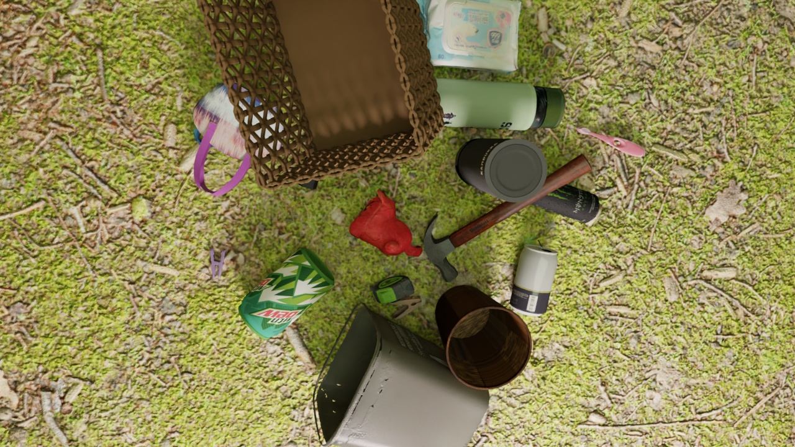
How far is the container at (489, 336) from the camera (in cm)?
93.2
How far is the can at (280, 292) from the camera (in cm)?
92.4
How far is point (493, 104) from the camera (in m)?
0.87
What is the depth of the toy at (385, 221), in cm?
93.1
